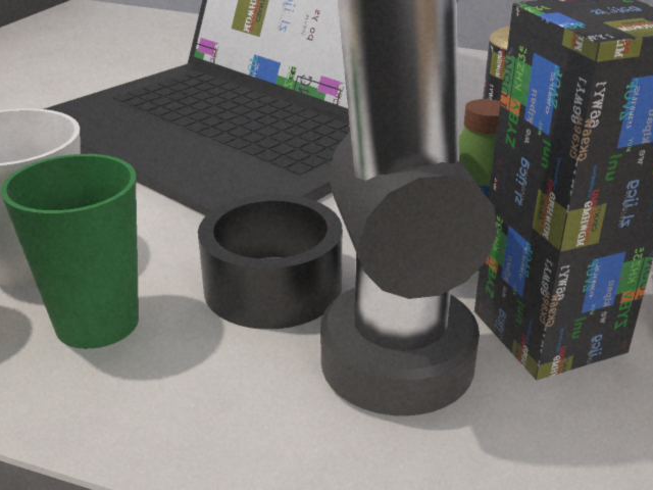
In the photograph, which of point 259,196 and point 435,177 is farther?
point 259,196

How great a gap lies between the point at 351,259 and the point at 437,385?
170mm

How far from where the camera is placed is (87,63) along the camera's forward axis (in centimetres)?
93.9

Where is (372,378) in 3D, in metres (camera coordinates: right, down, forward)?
(0.025, 0.073, 0.425)

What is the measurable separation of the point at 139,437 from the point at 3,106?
52.2 centimetres

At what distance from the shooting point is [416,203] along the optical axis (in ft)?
1.219

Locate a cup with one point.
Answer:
[80,243]

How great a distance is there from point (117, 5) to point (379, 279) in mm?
909

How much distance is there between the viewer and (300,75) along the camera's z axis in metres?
0.809

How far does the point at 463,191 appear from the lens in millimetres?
373

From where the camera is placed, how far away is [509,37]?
422mm

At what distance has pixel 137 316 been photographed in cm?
51.0

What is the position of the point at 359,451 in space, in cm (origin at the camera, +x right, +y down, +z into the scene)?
(1.8, 11.1, 41.9)

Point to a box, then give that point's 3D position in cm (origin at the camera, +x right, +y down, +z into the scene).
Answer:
[584,174], at (13.2, -3.6, 39.2)

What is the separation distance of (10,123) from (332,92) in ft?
1.073

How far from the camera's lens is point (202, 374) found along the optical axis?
0.472 meters

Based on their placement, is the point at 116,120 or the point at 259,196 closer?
the point at 259,196

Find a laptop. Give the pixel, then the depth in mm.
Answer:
(232, 107), 793 mm

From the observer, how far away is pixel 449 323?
1.498 feet

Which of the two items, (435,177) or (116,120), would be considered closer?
(435,177)
